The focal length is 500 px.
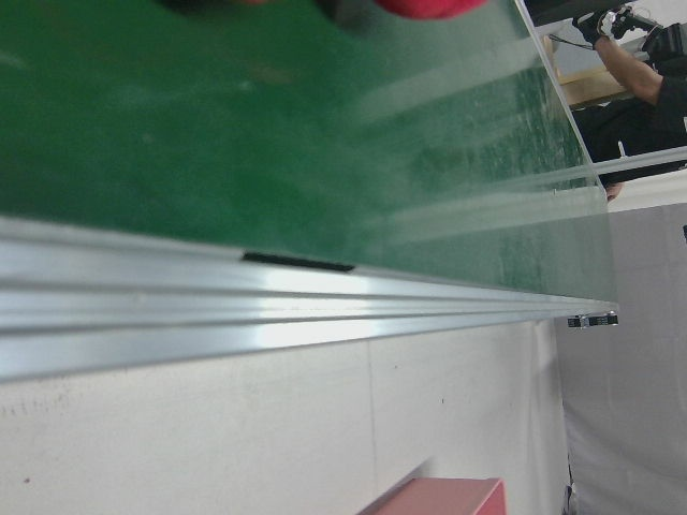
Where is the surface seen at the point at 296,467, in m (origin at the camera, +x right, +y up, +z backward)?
(-0.041, -0.178, -0.419)

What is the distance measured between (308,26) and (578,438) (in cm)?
166.6

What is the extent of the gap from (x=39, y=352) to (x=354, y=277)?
79mm

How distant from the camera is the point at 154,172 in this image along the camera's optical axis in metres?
0.108

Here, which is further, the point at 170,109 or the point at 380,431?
the point at 380,431

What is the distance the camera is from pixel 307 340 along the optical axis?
0.403 ft

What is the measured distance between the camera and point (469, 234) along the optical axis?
231 millimetres

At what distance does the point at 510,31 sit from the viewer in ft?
1.214

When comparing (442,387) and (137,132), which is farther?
(442,387)

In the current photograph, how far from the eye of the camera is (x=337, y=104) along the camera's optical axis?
0.136 m

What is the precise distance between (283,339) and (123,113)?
0.061 meters

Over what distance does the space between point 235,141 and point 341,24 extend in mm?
61

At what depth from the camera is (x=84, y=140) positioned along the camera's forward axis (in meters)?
0.108

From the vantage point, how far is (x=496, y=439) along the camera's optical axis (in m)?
0.908

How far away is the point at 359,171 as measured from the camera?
143mm

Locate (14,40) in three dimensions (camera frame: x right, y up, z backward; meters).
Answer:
(-0.072, 0.047, -0.107)

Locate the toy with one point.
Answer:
(429, 5)

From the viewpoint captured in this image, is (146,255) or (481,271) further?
(481,271)
